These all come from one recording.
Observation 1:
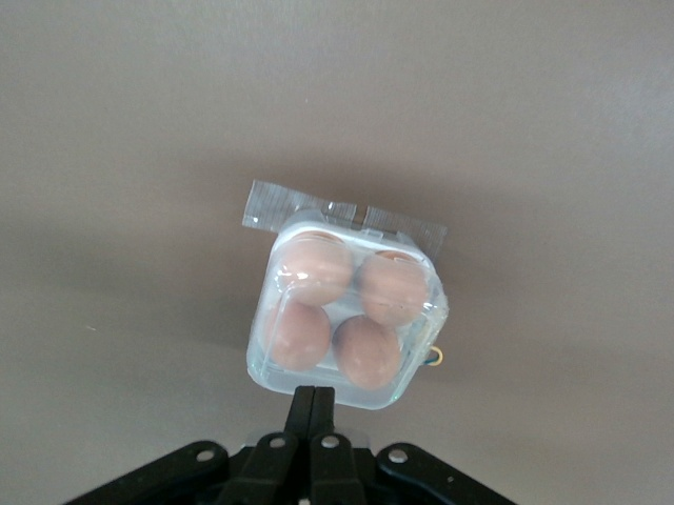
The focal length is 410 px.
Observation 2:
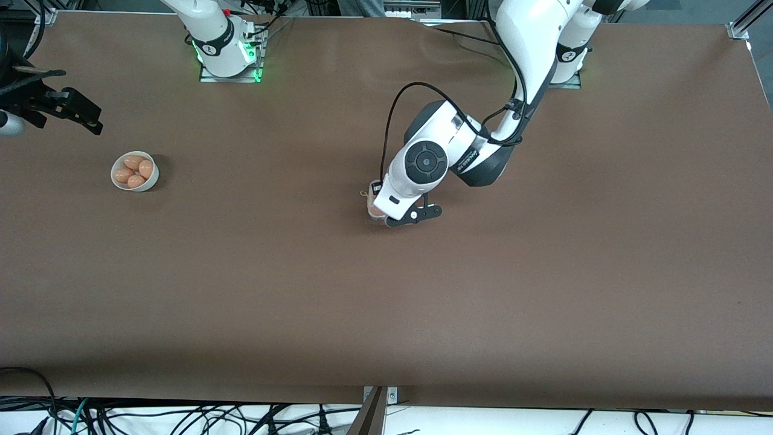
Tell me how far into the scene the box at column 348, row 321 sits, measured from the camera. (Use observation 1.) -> 264 millimetres
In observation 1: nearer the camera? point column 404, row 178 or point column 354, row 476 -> point column 354, row 476
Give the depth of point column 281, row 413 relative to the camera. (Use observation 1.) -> 330 millimetres
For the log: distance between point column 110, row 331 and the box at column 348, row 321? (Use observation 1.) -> 169 millimetres
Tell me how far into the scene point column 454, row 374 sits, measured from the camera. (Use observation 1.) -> 327 millimetres
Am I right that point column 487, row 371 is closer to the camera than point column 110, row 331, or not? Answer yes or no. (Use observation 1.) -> no
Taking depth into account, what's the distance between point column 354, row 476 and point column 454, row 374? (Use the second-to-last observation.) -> 250 millimetres
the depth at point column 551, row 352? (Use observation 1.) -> 328 millimetres
